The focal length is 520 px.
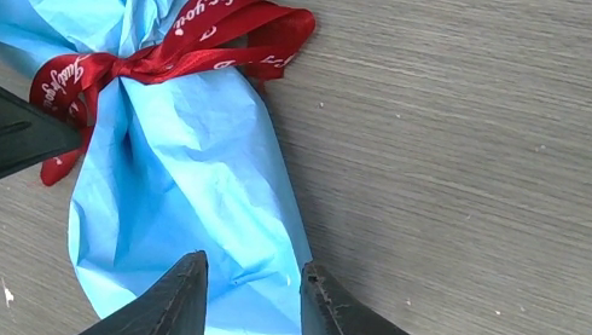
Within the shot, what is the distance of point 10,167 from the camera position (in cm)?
29.1

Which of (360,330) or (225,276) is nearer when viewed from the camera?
(360,330)

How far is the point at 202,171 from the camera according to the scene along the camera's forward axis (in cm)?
26.2

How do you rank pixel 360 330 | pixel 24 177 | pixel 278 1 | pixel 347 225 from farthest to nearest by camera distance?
pixel 24 177 > pixel 278 1 > pixel 347 225 > pixel 360 330

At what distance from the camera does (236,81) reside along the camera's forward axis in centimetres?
29.5

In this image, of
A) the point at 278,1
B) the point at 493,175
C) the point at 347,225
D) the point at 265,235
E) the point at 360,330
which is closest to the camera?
the point at 360,330

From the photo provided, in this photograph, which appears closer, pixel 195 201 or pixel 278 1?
pixel 195 201

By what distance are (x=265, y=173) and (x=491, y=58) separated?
0.431ft

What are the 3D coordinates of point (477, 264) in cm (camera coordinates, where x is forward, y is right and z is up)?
(27.7, 9.5, -5.1)

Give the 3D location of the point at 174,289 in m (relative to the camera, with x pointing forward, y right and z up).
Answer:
(0.111, -0.027, -0.027)

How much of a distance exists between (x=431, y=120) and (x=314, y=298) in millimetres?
199

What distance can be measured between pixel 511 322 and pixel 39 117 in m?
0.285

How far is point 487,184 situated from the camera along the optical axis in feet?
0.911

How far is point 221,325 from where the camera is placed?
0.794 feet

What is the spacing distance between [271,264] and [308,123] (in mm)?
93

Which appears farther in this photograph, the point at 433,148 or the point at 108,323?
the point at 433,148

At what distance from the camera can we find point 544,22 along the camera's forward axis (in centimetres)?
27.5

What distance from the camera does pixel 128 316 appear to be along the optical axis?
0.094 m

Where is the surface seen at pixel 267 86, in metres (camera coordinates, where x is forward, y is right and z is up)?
(0.322, -0.018, 0.048)

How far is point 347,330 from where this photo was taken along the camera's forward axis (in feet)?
0.295

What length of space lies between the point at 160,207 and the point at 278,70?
10.6 cm

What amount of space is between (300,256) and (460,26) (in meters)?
0.149

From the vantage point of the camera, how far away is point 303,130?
0.313 metres
